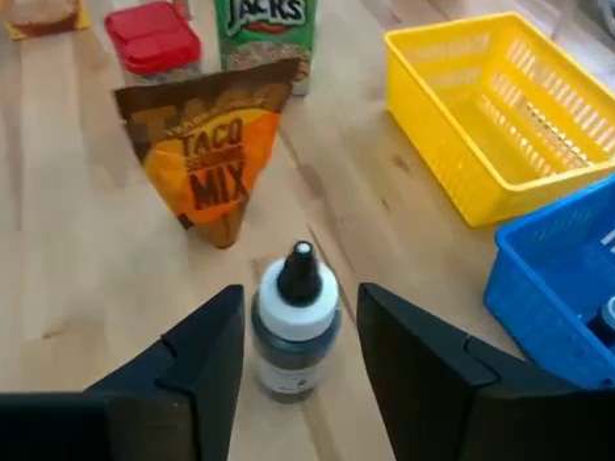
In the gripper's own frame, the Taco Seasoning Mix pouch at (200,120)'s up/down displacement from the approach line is thirty-six millimetres up.
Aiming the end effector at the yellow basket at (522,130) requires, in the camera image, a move up.
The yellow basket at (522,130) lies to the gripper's right.
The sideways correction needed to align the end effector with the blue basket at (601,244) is one hundred ninety-two millimetres right.
